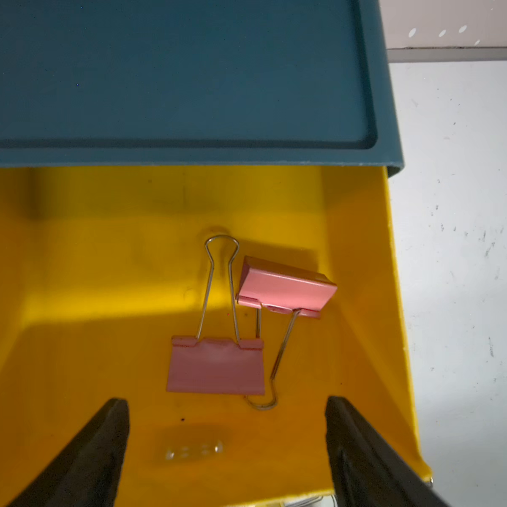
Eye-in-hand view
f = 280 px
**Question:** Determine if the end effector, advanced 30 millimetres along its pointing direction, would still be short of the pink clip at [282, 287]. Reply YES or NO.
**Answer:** YES

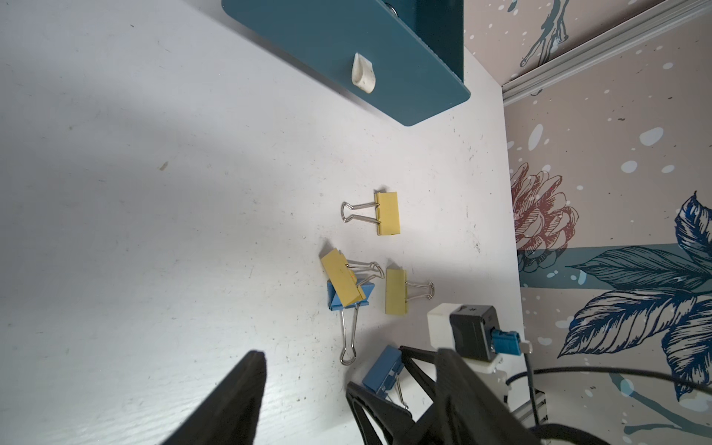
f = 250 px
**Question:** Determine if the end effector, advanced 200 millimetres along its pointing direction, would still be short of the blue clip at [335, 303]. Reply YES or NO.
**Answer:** NO

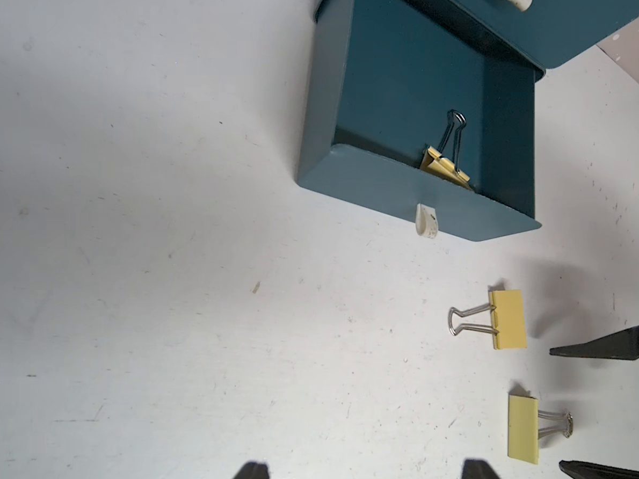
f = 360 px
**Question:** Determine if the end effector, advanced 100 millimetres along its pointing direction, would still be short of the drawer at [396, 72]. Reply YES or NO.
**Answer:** YES

